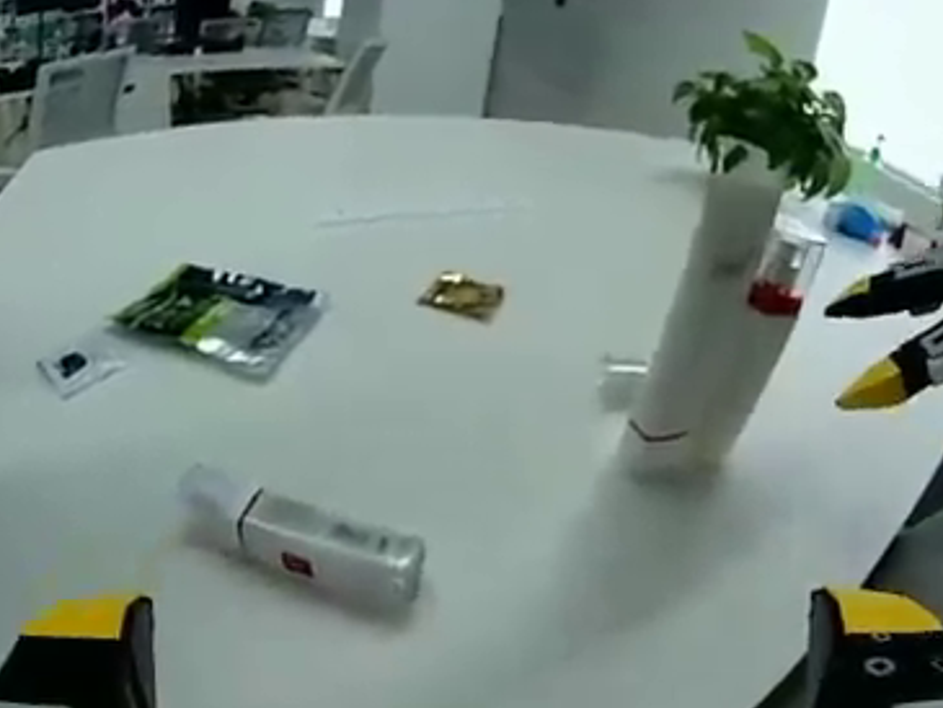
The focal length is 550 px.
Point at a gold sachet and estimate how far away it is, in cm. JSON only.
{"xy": [461, 293], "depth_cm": 48.6}
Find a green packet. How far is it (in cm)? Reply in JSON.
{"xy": [218, 316], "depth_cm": 39.1}
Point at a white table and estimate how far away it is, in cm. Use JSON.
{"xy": [419, 197], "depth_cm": 69.3}
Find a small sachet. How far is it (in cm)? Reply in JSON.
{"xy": [73, 365], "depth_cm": 32.1}
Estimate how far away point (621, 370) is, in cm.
38.1
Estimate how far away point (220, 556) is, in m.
0.235
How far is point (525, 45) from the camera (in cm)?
350.3
